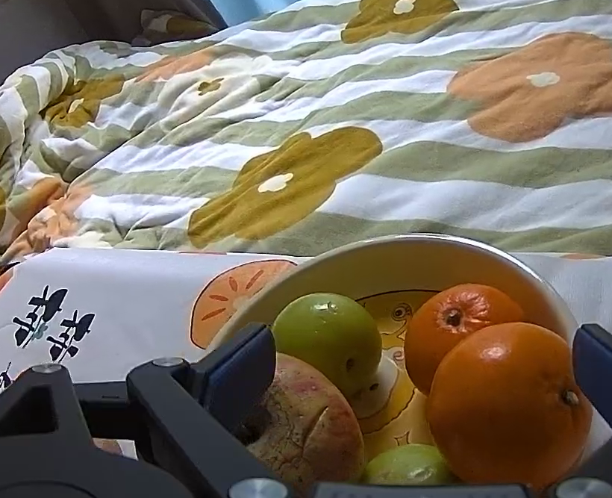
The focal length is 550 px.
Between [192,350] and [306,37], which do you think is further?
[306,37]

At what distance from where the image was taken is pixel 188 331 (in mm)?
380

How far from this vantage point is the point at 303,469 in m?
0.174

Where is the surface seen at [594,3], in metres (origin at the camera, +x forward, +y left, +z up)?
(0.801, -0.487, 0.426)

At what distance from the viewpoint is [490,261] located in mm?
268

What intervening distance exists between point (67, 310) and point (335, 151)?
46.3cm

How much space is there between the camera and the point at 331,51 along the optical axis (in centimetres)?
110.5

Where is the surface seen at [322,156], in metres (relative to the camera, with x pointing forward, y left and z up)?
(0.803, -0.022, 0.134)

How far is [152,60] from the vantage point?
56.99 inches

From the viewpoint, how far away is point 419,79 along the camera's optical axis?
0.853m

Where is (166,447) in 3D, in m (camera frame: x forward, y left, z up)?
(0.078, 0.022, -0.030)

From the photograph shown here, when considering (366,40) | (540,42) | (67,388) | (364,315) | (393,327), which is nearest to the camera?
(67,388)

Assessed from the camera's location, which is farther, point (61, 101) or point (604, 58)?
point (61, 101)

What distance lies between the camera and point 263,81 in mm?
1104

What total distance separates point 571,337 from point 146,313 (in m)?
0.307

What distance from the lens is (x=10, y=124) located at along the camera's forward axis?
3.678ft

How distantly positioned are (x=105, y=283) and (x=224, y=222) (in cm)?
34.6

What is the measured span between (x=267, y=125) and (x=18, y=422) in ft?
3.121

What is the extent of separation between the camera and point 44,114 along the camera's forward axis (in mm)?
1293

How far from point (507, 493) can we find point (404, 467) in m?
0.148

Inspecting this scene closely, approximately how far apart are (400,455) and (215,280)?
238 mm

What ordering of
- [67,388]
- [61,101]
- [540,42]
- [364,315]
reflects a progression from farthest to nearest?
[61,101] → [540,42] → [364,315] → [67,388]

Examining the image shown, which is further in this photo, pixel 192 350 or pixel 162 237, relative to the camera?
pixel 162 237
